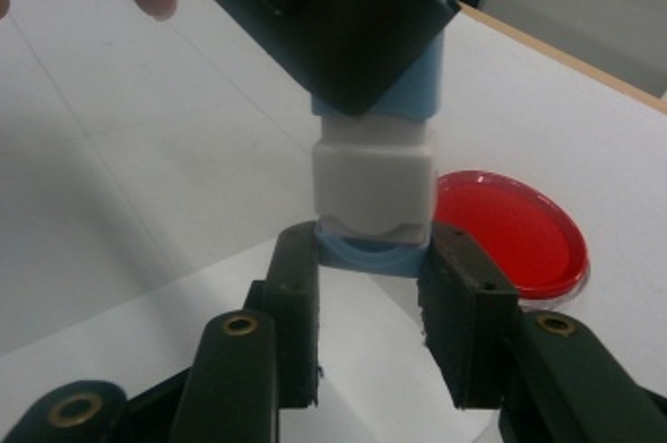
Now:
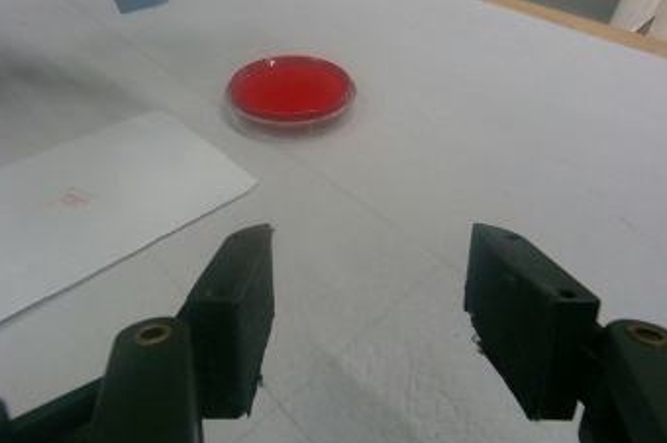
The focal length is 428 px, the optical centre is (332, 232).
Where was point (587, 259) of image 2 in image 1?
out of view
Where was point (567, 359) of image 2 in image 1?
on the gripper
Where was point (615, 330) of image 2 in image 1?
on the gripper
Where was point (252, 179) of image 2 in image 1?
hidden
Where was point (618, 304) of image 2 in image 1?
out of view
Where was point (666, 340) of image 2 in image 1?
on the gripper
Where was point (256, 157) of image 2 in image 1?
hidden
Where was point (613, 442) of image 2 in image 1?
on the gripper
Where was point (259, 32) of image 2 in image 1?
hidden
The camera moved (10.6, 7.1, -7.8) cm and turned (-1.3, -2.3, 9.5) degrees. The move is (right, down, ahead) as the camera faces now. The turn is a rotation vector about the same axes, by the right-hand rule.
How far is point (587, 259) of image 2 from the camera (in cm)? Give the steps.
Same point in image 1: out of view, so can't triangulate
Estimated depth ≈ 18.8 cm
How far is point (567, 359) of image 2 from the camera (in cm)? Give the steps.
Same point in image 1: it moves with the camera, so can't triangulate
Estimated depth ≈ 7.0 cm
